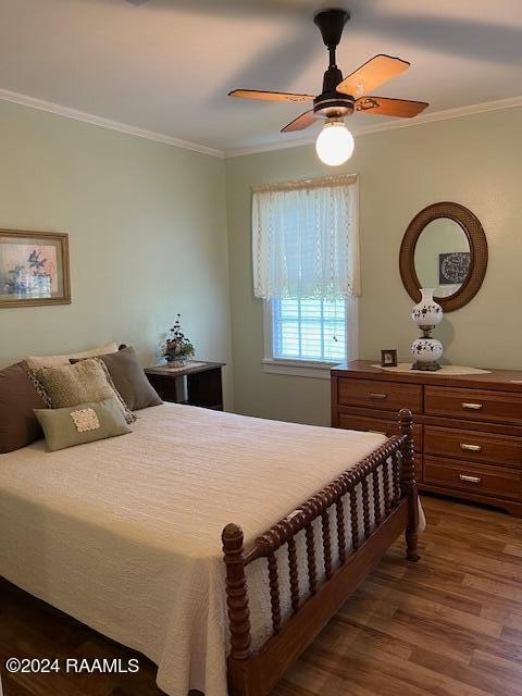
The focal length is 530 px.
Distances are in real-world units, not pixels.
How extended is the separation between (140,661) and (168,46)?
8.87 feet

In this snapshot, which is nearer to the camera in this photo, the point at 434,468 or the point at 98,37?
the point at 98,37

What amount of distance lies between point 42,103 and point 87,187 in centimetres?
56

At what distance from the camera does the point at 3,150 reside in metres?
3.14

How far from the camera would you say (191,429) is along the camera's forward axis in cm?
299

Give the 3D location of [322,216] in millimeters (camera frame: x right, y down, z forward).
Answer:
(497, -1059, 4250)

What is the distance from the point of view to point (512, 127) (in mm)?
3447

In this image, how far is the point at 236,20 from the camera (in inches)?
88.4

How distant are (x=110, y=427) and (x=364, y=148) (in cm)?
280

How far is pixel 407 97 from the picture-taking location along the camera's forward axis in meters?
3.30

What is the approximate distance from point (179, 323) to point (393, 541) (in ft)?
8.25

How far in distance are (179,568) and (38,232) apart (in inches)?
97.0

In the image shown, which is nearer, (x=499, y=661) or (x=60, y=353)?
(x=499, y=661)

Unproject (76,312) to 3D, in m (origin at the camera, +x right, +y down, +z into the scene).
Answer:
(-1.26, -0.24, 3.60)

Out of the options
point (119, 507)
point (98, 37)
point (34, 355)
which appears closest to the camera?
point (119, 507)

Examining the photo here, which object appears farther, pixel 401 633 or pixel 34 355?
pixel 34 355

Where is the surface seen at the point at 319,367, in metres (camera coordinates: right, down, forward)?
(0.49, 0.16, 4.45)

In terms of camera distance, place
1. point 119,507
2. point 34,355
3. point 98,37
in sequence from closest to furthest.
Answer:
point 119,507 → point 98,37 → point 34,355

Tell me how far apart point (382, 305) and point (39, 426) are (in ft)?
8.56

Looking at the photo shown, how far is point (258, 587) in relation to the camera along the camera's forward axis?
175 cm

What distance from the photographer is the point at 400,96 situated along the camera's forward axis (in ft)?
10.8

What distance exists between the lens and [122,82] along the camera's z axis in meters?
2.94

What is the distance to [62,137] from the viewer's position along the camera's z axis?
3439mm
